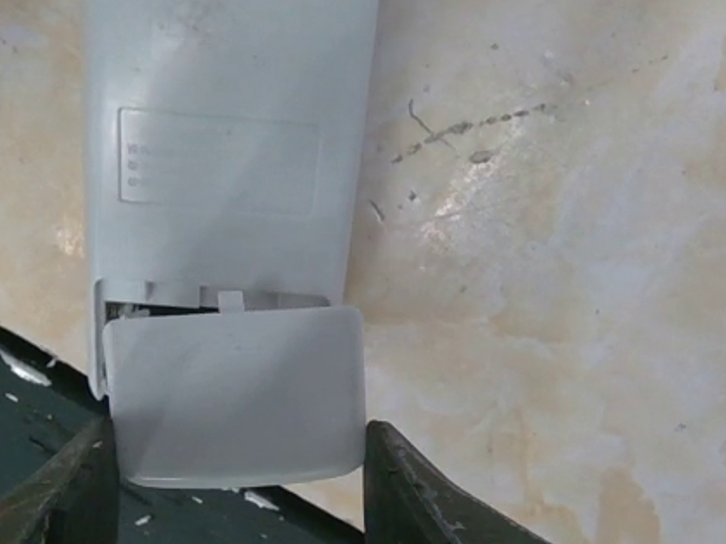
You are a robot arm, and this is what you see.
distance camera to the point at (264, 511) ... 7.5 in.
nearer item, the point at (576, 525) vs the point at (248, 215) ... The point at (248, 215).
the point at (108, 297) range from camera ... 5.9 in.
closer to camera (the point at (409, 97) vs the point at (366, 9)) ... The point at (366, 9).
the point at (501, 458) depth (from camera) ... 7.5 in.
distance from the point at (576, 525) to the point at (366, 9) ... 5.5 in.
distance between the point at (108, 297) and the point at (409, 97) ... 2.9 in.
